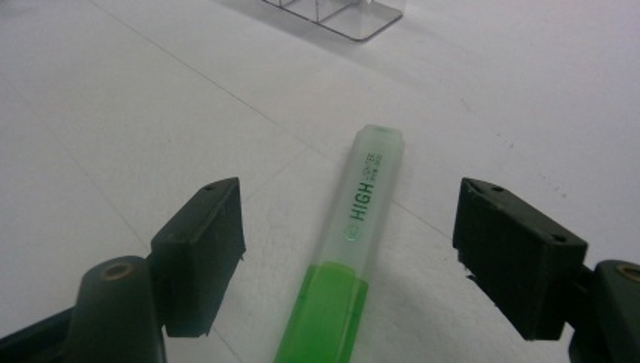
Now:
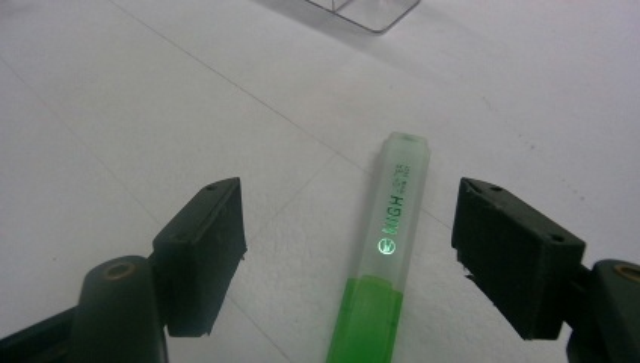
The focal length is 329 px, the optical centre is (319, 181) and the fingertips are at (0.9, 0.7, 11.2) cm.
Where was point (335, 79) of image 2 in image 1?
[314, 80]
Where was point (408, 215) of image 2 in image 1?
[377, 203]
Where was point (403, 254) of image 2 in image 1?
[370, 242]
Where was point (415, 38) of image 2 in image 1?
[396, 47]
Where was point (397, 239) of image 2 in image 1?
[364, 226]
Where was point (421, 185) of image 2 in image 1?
[394, 175]
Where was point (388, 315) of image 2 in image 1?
[349, 304]
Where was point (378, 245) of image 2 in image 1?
[343, 232]
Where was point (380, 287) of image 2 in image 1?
[342, 274]
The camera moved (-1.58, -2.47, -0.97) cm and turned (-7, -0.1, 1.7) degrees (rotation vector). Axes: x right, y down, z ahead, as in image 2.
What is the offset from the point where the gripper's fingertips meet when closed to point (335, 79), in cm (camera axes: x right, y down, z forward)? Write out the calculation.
Match in image 1: (314, 80)
Lens distortion: small
Corrected for the turn = (314, 80) rotated by (7, 0.1, -1.7) degrees = (311, 34)
Shift in y = 34 - 79 = -45 px
Pixels from centre = 34 - 181 = -147 px
Depth = (focal length * move down - pixels from centre * move ahead) / shift = (329 * (-2.47) - (-147) * (-0.97)) / (-45) = (-812.63 - 142.59) / (-45) = -955.22 / (-45) = 21.2 cm
Right of the camera = (x - centre x) * depth / focal length = (335 - 319) * 21.2 / 329 = 1.0 cm
Down from the camera = (y - centre y) * depth / focal length = (79 - 181) * 21.2 / 329 = -6.6 cm
Offset = (right, down, depth) - fingertips = (1.0, -6.6, 21.2) - (0.9, 0.7, 11.2) = (0.1, -7.3, 10.0) cm
Is that point where the fingertips would close? no
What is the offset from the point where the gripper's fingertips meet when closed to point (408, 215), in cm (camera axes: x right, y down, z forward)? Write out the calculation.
Match in image 1: (377, 203)
Lens distortion: small
Corrected for the turn = (377, 203) rotated by (7, 0.1, -1.7) degrees = (378, 161)
Shift in y = 161 - 215 = -54 px
Pixels from centre = 161 - 181 = -20 px
Depth = (focal length * move down - pixels from centre * move ahead) / shift = (329 * (-2.47) - (-20) * (-0.97)) / (-54) = (-812.63 - 19.4) / (-54) = -832.03 / (-54) = 15.4 cm
Right of the camera = (x - centre x) * depth / focal length = (408 - 319) * 15.4 / 329 = 4.2 cm
Down from the camera = (y - centre y) * depth / focal length = (215 - 181) * 15.4 / 329 = 1.6 cm
Offset = (right, down, depth) - fingertips = (4.2, 1.6, 15.4) - (0.9, 0.7, 11.2) = (3.3, 0.9, 4.2) cm
Is that point where the fingertips would close? no
